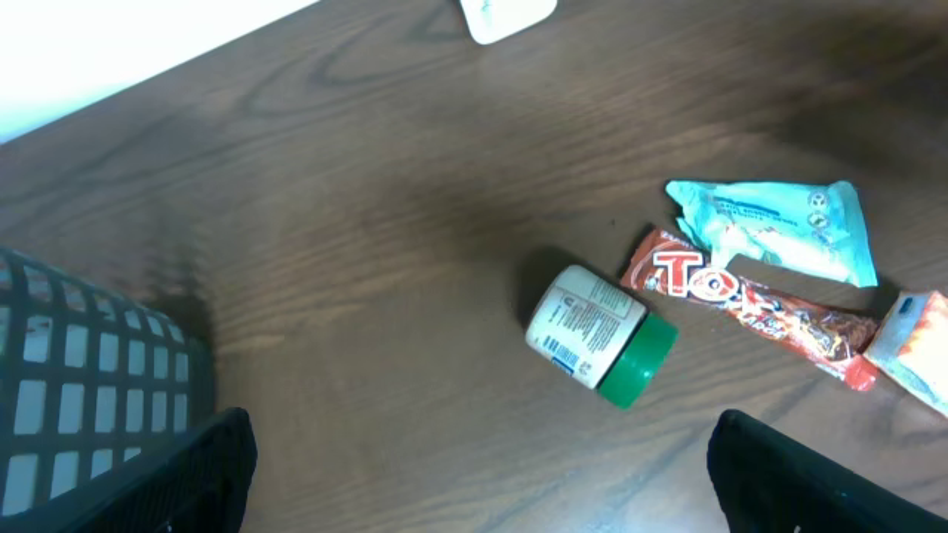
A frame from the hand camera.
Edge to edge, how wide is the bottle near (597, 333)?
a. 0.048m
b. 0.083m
b
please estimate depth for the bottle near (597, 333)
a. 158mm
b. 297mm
b
